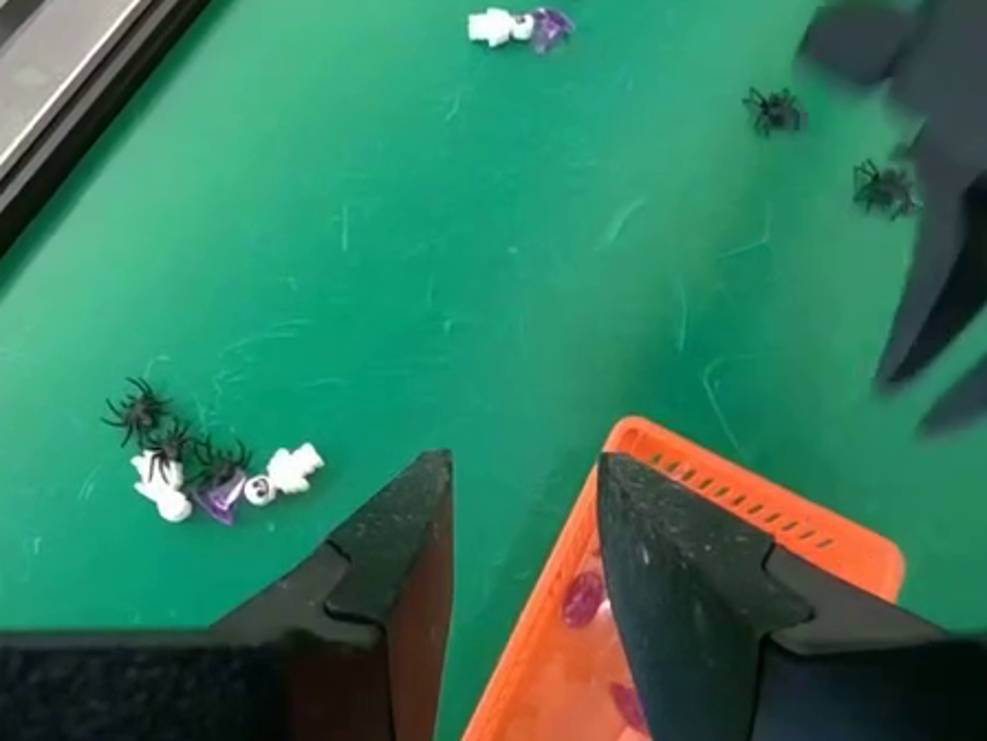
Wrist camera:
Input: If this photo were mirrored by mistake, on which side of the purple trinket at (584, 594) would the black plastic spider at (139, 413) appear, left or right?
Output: right
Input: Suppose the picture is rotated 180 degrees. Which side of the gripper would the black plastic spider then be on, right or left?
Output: right
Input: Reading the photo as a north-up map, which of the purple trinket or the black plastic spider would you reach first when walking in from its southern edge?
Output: the purple trinket
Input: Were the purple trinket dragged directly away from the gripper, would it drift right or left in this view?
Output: right
